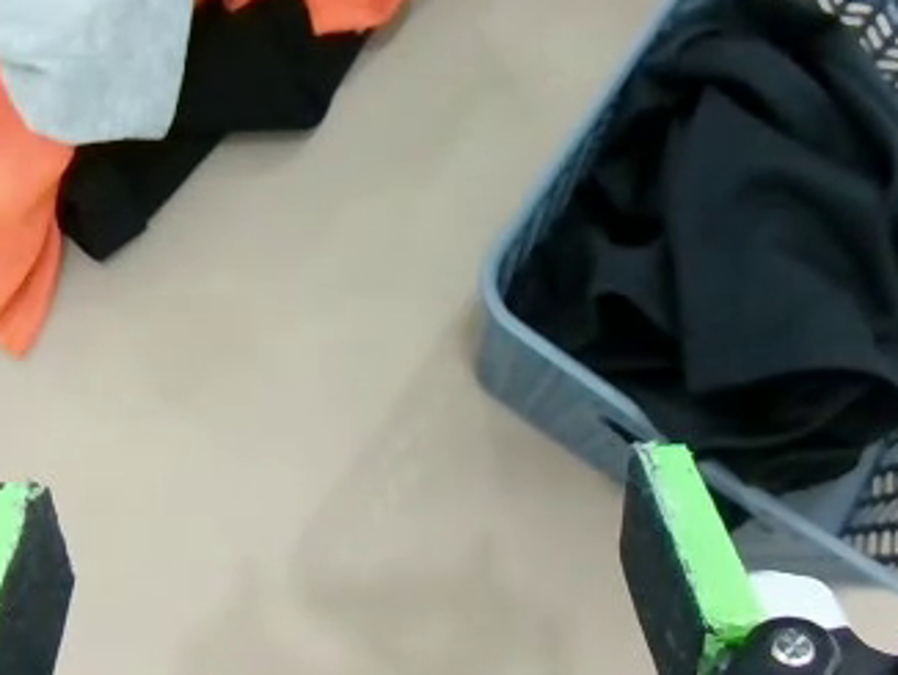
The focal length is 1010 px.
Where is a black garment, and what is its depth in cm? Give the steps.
Position in the image: (263, 75)
Endpoints: (95, 257), (307, 10)
Size in the image = √((307 - 95)² + (257 - 10)²) = 326 px
Physical size ≈ 16.1 cm
Distance = focal length · physical size / size in the image = 1010 · 16.1 / 326 = 49.9 cm
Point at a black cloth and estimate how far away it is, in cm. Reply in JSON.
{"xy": [739, 263], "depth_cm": 32.0}
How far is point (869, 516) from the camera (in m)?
0.43
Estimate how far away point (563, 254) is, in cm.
39.1
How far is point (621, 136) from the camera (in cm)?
39.3
